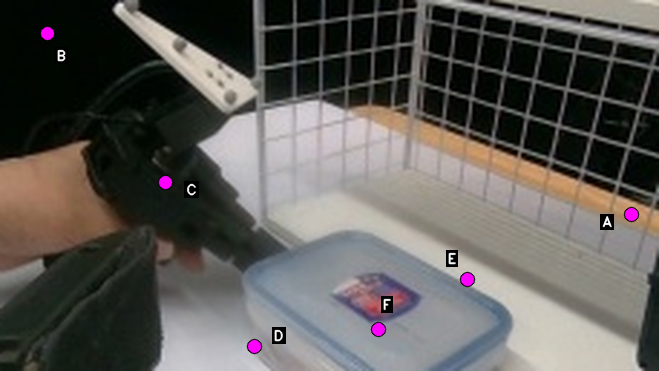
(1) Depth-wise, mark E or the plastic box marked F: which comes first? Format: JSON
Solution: {"answer": "plastic box marked F"}
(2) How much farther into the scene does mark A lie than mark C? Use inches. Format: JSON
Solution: {"answer_in": 6.5}
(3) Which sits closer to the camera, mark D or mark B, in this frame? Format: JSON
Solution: {"answer": "mark D"}
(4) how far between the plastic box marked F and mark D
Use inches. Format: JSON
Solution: {"answer_in": 3.6}
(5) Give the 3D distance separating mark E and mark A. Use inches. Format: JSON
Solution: {"answer_in": 7.5}
